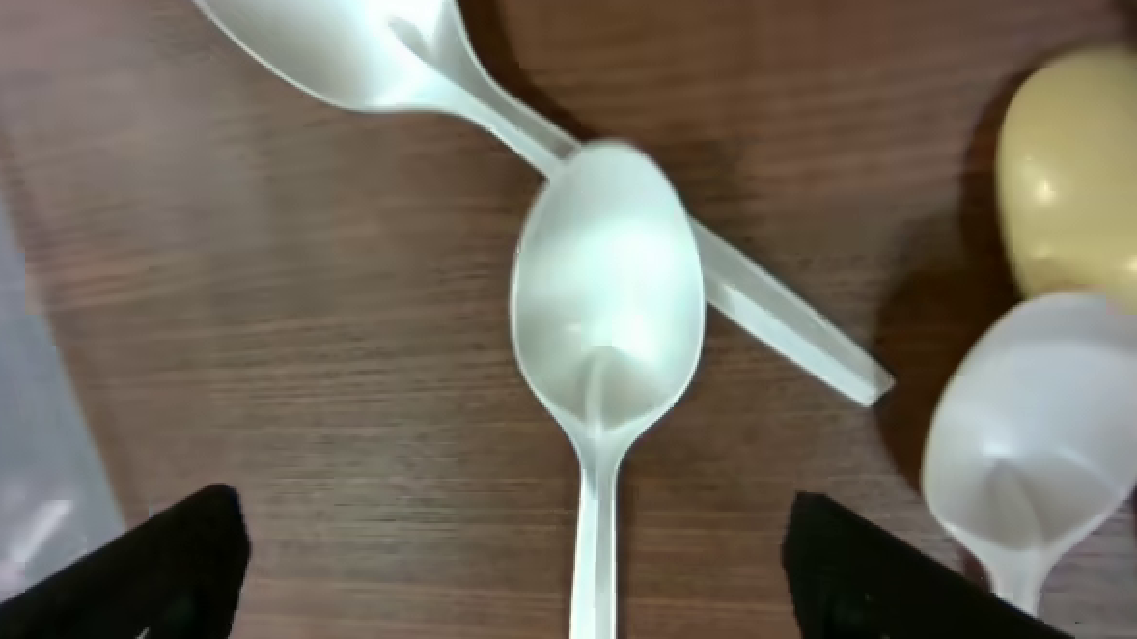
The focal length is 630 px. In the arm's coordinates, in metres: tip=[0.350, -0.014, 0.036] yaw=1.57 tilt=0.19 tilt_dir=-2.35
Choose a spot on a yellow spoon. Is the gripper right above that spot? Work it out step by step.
Yellow spoon: pixel (1068, 138)
Where the gripper would land: (537, 409)
Error right in the picture ≈ 0.089 m
Error up in the picture ≈ 0.056 m
Picture right, in the arm's axes = (cos(yaw), sin(yaw)) = (cos(1.57), sin(1.57)) = (0.001, 1.000)
Picture up, in the arm's axes = (-sin(yaw), cos(yaw)) = (-1.000, 0.001)
Move = error right × picture right + error up × picture up = 0.089 × (0.001, 1.000) + 0.056 × (-1.000, 0.001) = (-0.056, 0.089) m
Target = tip + move = (0.350, -0.014) + (-0.056, 0.089) = (0.294, 0.075) m
Length of the move = √((-0.056)² + 0.089²) = 0.105 m
Lined up (within 0.02 m)? 0.105 ≥ 0.02, so no
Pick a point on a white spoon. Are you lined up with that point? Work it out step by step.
White spoon: pixel (607, 311)
Where the gripper would land: (537, 409)
Error right in the picture ≈ 0.013 m
Error up in the picture ≈ 0.023 m
Picture right, in the arm's axes = (cos(yaw), sin(yaw)) = (cos(1.57), sin(1.57)) = (0.001, 1.000)
Picture up, in the arm's axes = (-sin(yaw), cos(yaw)) = (-1.000, 0.001)
Move = error right × picture right + error up × picture up = 0.013 × (0.001, 1.000) + 0.023 × (-1.000, 0.001) = (-0.023, 0.013) m
Target = tip + move = (0.350, -0.014) + (-0.023, 0.013) = (0.327, -0.001) m
Length of the move = √((-0.023)² + 0.013²) = 0.026 m
Lined up (within 0.02 m)? 0.026 ≥ 0.02, so no
